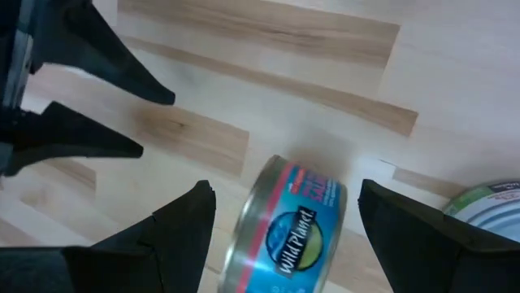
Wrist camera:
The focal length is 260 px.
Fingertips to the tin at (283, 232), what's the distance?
It's 1.8 centimeters.

